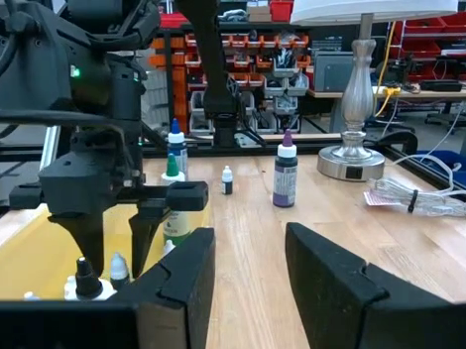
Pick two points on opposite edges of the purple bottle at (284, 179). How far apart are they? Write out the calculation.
Actual span ≈ 11.4 cm
Edges: (283, 207), (288, 130)
Span in pixels = √((288 - 283)² + (207 - 130)²) = 77 px
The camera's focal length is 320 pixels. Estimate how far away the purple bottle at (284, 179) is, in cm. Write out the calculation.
Distance = focal length · actual span / span in pixels = 320 · 11.4 / 77 = 47.4 cm
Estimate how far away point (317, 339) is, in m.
0.08
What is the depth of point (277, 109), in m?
2.21
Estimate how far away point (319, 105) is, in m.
2.40
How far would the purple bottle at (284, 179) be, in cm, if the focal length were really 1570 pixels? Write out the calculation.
Distance = focal length · actual span / span in pixels = 1570 · 11.4 / 77 = 232.4 cm
